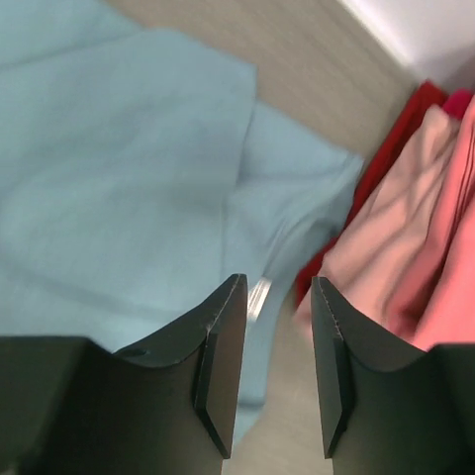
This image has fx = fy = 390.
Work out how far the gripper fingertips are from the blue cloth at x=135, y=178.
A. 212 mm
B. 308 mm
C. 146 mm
C. 146 mm
